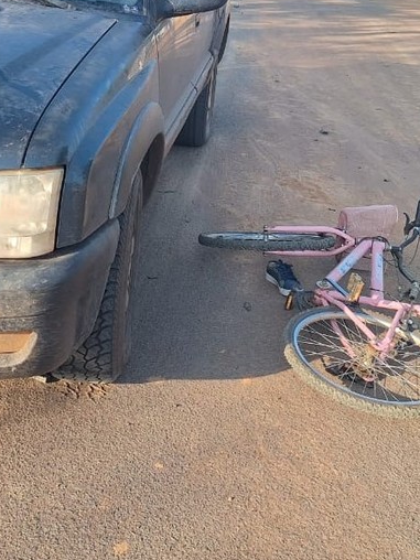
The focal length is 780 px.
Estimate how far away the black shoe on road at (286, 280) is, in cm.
380.1
